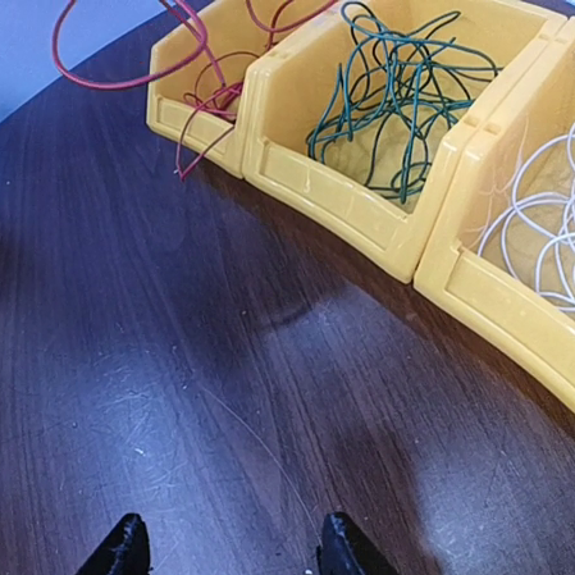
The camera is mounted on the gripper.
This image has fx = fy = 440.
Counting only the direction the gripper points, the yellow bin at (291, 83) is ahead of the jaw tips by 18.8 centimeters.
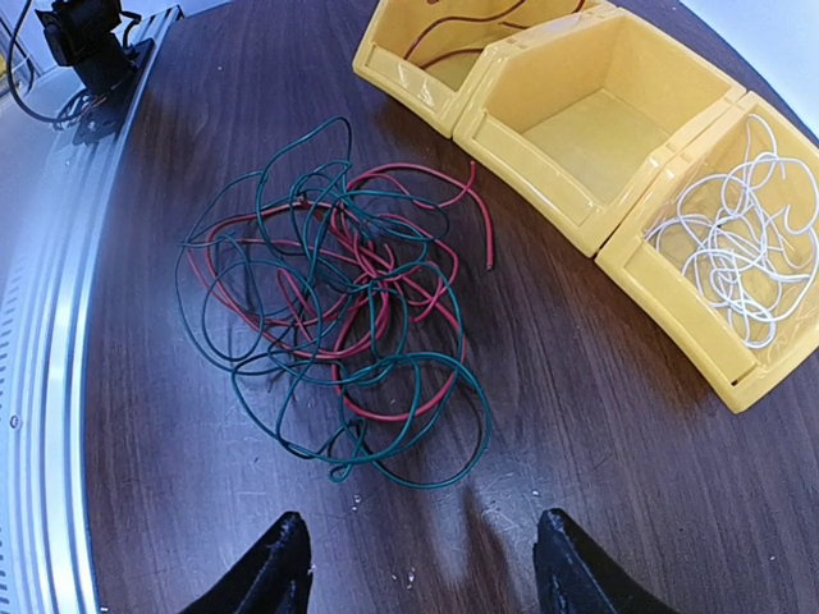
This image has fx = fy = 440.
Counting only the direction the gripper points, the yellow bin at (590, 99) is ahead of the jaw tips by 29.5 centimeters.
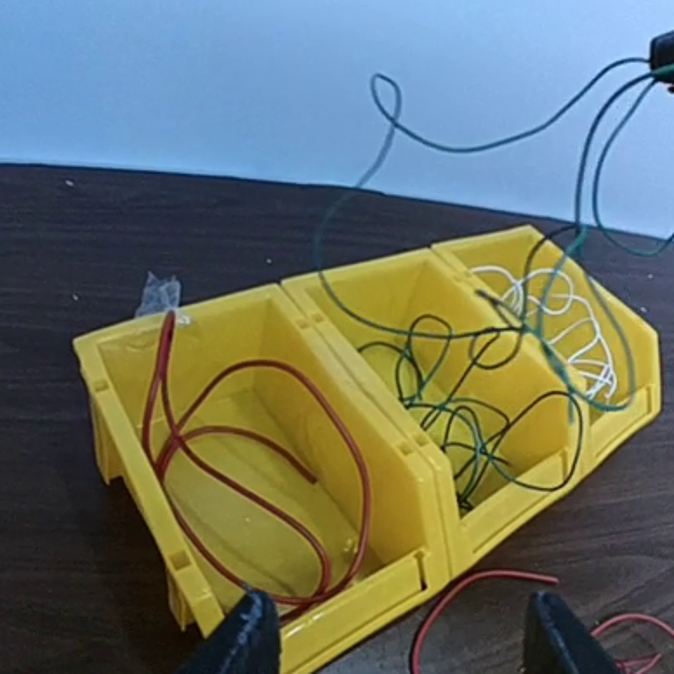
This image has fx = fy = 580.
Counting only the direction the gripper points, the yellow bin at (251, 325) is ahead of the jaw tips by 21.9 centimeters.
